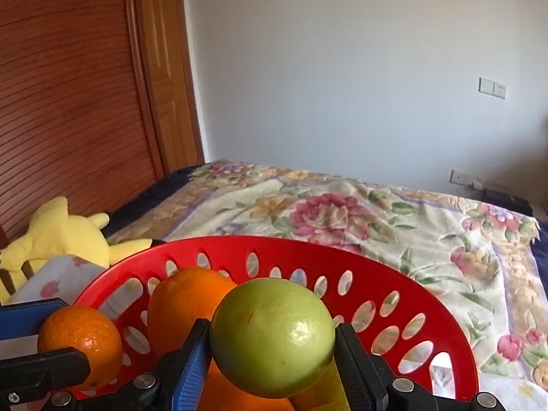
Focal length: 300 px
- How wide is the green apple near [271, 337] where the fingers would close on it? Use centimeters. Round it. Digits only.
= 5
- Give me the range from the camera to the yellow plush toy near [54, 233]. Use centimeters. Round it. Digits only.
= 51
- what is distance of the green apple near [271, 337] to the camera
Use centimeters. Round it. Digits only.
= 9
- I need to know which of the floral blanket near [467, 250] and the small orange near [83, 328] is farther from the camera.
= floral blanket
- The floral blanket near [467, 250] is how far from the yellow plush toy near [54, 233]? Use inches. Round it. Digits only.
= 42
